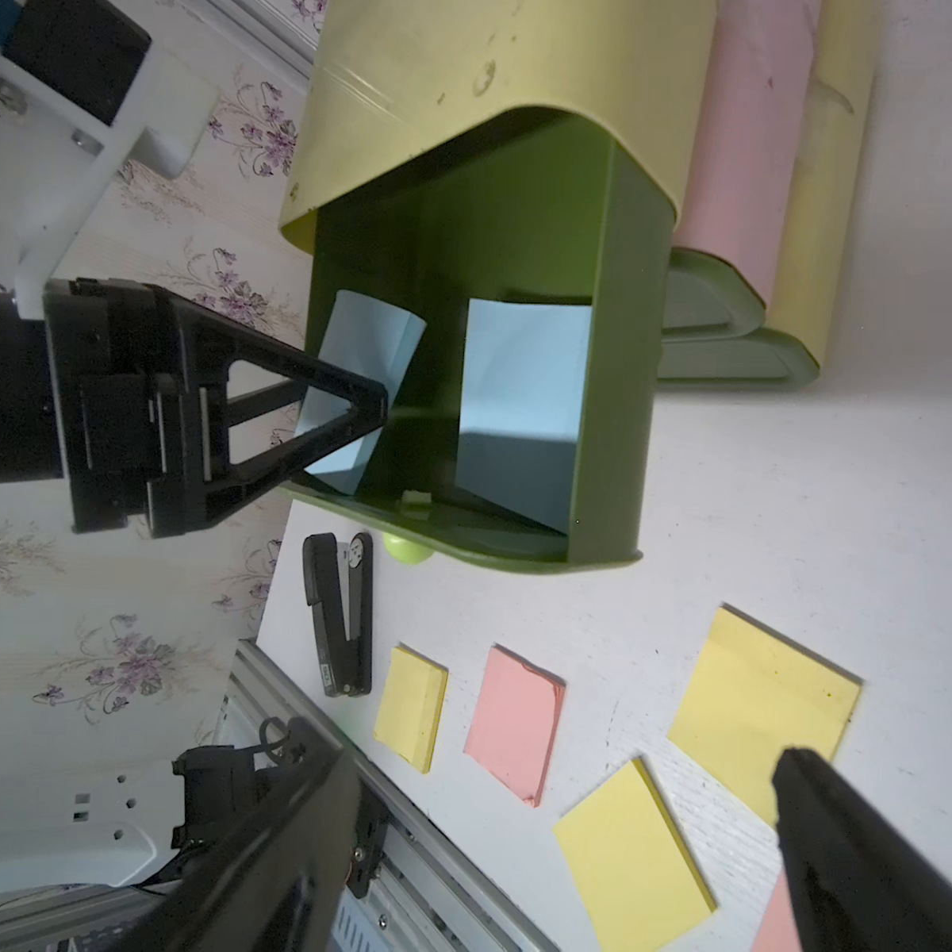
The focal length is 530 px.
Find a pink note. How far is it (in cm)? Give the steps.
Position in the image: (512, 731)
Edge pixels: (500, 780), (530, 666)
Span in the image = √((530 − 500)² + (780 − 666)²) = 118 px
Actual span ≈ 7.9 cm
Depth = focal length × actual span ÷ span in the image = 530 × 7.9 ÷ 118 = 35.5 cm
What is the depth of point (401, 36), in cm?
18.8
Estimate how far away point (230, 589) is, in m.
0.725
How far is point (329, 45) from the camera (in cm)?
23.9
